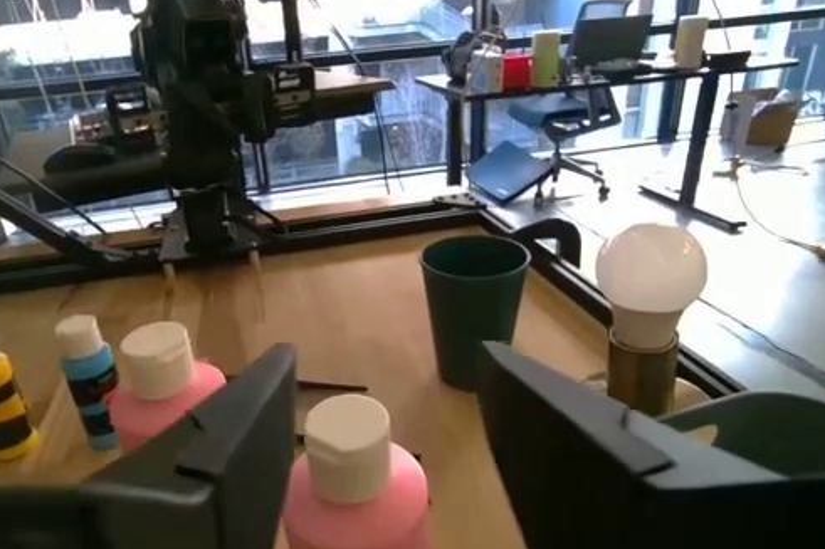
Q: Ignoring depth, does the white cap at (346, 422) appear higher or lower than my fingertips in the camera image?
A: Lower.
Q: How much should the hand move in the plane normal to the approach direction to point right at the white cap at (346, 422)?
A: Left by 0.4 inches, down by 1.8 inches.
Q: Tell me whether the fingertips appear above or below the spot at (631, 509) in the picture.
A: Above.
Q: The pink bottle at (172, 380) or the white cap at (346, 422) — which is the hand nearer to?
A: The white cap.
